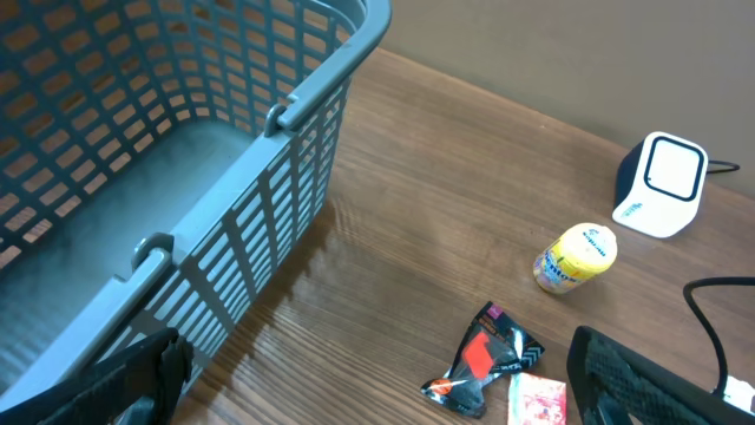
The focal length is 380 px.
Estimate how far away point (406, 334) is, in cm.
44.3
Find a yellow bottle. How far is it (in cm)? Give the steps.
Position in the image: (578, 257)
Opposite edges: (536, 278), (613, 235)
Span in the image = √((613 − 536)² + (278 − 235)²) = 88 px
True span ≈ 10.4 cm
Distance from the camera = focal length × true span ÷ span in the image = 380 × 10.4 ÷ 88 = 44.9 cm
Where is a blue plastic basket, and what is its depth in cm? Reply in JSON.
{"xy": [166, 78], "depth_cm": 46.0}
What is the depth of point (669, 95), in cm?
57.3
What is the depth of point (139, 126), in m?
0.471
